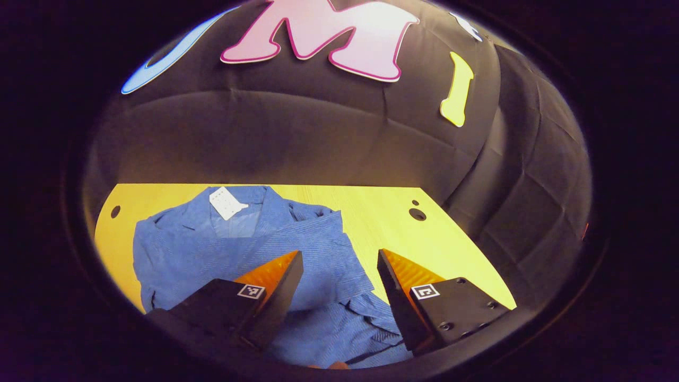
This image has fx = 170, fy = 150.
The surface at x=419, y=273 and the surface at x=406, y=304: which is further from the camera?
surface at x=419, y=273
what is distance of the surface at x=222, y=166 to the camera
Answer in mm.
308
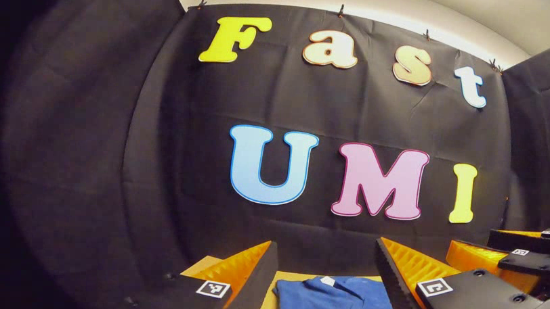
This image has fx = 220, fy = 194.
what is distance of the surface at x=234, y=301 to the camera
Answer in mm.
69
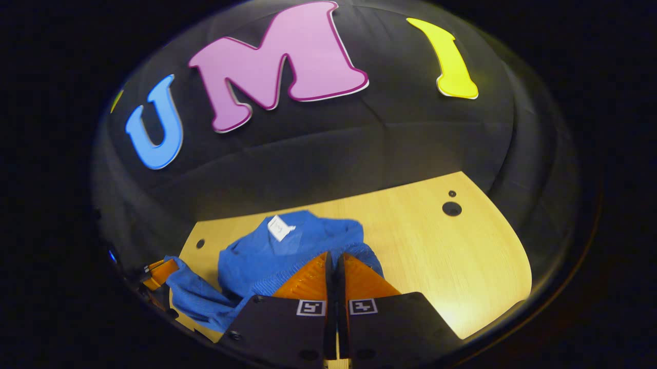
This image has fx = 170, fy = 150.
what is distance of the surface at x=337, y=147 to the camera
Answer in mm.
366
